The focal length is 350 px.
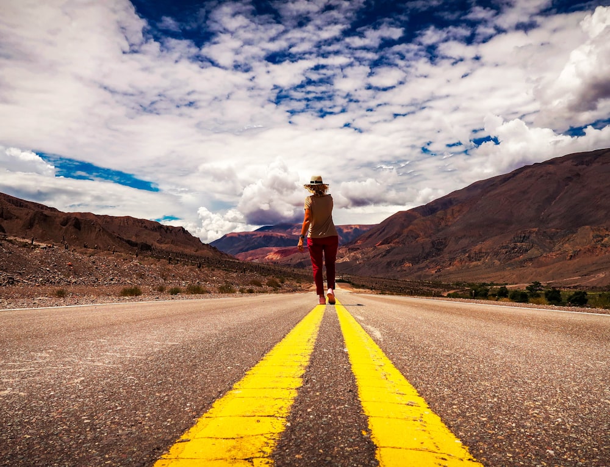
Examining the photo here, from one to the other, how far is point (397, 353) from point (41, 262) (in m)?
28.2

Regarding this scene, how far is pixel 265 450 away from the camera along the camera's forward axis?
121 cm

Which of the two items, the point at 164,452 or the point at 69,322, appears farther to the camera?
the point at 69,322

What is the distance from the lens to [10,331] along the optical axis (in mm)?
4281

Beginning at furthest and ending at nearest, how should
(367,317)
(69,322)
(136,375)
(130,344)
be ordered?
(367,317), (69,322), (130,344), (136,375)

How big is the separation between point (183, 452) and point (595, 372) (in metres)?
2.77

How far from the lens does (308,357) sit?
2.69 m

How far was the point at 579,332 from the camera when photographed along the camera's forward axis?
15.4 ft

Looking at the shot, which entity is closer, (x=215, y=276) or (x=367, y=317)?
(x=367, y=317)

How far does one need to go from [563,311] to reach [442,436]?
10.6 m

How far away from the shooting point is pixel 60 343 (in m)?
3.38

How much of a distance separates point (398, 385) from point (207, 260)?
68.0m

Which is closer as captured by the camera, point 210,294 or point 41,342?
point 41,342

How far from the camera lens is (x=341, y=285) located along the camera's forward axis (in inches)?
3110

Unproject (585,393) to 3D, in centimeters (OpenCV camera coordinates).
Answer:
(157, 90, 198)

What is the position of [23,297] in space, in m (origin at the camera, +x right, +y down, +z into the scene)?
(-9.50, 2.16, 11.89)

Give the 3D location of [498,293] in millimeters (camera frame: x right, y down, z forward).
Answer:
(20491, 6389, 37281)

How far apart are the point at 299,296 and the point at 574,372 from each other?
14927 mm

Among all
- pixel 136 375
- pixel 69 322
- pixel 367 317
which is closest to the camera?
pixel 136 375

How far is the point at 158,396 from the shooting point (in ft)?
6.11

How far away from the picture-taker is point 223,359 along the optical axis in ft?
8.93

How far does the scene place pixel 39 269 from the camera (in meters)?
22.5

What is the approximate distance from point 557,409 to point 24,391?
2.79 meters
